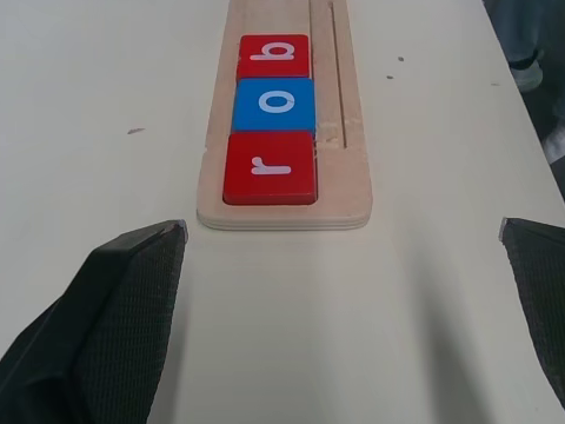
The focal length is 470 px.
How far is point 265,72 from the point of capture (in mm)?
220

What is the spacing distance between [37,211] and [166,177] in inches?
2.03

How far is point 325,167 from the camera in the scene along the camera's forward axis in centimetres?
19.0

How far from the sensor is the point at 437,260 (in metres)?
0.168

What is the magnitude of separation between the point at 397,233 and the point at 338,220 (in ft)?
0.075

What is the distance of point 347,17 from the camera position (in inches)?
10.22

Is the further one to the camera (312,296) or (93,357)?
(312,296)

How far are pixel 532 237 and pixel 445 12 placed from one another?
22.2 cm

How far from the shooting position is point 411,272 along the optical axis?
166 mm

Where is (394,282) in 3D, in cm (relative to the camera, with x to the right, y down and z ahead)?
(4.0, 2.5, 16.4)

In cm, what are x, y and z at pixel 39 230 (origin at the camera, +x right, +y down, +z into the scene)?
(-9.3, 0.7, 18.4)

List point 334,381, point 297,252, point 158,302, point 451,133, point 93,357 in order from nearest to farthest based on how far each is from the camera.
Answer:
point 93,357 < point 158,302 < point 334,381 < point 297,252 < point 451,133

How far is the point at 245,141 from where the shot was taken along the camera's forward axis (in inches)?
7.56

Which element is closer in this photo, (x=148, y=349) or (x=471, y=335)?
(x=148, y=349)

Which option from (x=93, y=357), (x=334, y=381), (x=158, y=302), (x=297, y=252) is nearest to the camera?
(x=93, y=357)

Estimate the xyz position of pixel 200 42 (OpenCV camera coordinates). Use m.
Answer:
(-0.045, -0.093, 0.255)

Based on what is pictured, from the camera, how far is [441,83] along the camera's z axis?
0.228m

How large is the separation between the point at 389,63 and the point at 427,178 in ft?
0.264

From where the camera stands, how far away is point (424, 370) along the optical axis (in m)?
0.146

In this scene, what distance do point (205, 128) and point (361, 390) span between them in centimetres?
13.1

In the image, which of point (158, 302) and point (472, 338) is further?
point (472, 338)

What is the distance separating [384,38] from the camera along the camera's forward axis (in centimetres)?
25.3

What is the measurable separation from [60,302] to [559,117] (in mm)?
1101
